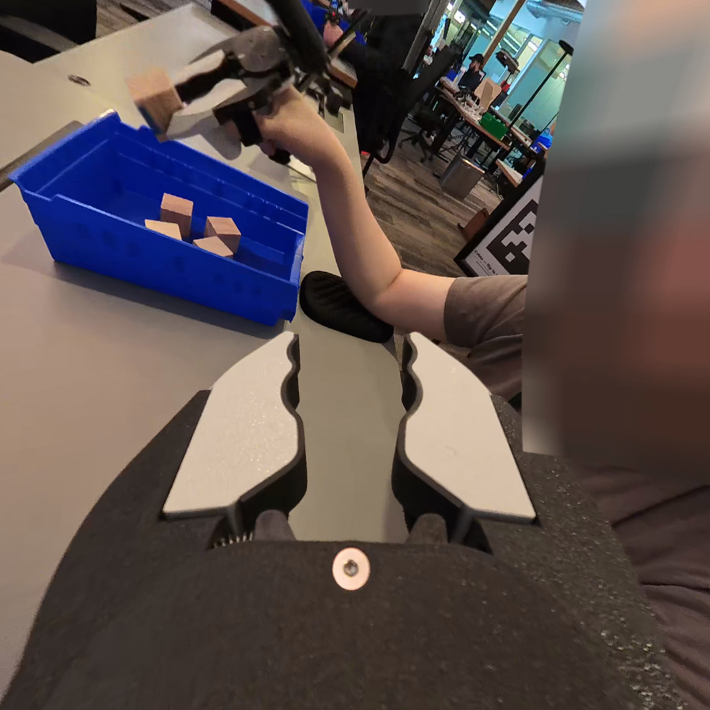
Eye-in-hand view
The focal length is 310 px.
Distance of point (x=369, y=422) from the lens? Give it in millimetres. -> around 446mm
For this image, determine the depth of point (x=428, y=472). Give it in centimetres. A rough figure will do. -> around 7cm
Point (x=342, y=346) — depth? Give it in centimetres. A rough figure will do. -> around 51cm
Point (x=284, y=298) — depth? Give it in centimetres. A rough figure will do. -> around 41cm
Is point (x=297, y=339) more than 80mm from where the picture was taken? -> yes
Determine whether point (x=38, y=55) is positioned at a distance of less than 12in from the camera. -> no
